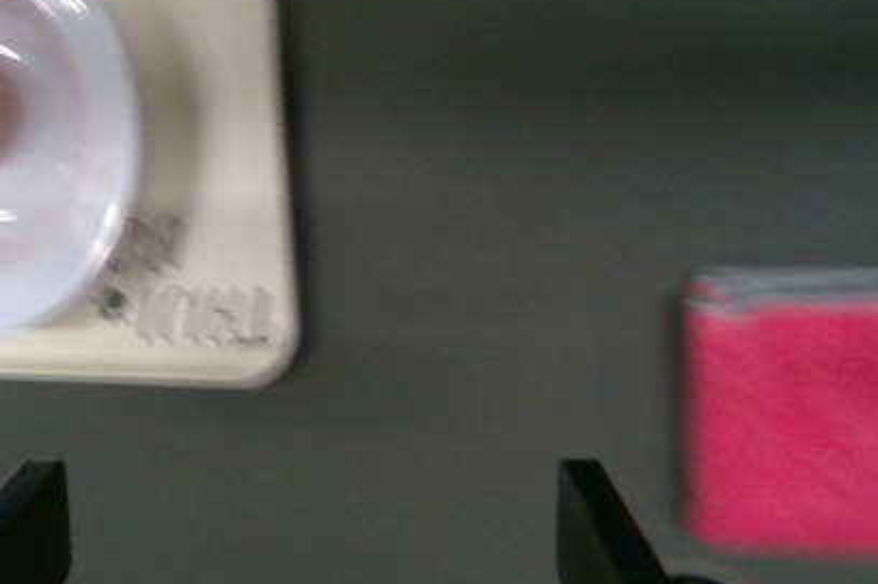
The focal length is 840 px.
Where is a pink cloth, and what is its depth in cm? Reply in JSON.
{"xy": [842, 419], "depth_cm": 35.5}
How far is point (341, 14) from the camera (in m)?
0.408
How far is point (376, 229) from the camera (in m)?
0.415
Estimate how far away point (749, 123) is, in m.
0.366
